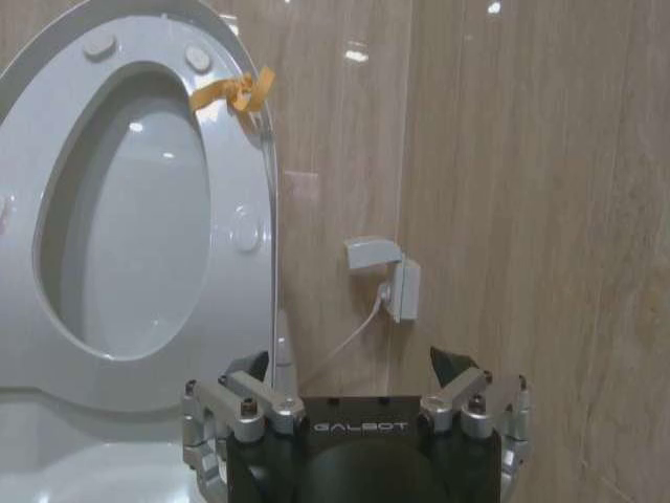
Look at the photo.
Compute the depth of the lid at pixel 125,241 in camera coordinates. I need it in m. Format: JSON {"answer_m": 0.470}
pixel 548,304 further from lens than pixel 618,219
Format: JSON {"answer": true}
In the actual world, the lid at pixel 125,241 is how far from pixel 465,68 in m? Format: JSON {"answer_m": 0.611}
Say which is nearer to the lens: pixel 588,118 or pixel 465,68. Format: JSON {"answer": "pixel 588,118"}
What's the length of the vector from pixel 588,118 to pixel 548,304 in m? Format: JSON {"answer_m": 0.166}
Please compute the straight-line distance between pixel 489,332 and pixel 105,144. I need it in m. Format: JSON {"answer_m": 0.600}
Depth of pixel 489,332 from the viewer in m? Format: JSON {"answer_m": 0.530}
